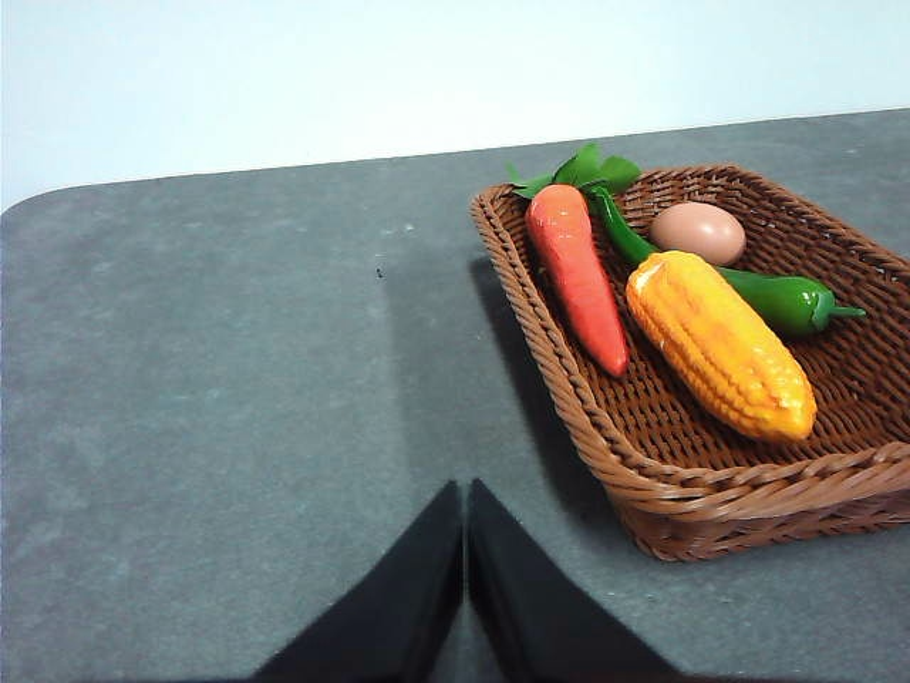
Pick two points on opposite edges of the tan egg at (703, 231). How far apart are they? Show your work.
Actual span ≈ 5.9 cm
Endpoints: (654, 217), (745, 244)
Apparent span = √((745 - 654)² + (244 - 217)²) = 95 px
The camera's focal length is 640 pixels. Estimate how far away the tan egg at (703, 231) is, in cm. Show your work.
Distance = focal length · actual span / apparent span = 640 · 5.9 / 95 = 39.7 cm
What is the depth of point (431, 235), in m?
0.53
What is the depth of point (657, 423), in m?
0.31
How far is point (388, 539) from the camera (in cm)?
26.8
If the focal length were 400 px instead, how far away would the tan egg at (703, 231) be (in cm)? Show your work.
Distance = focal length · actual span / apparent span = 400 · 5.9 / 95 = 24.8 cm
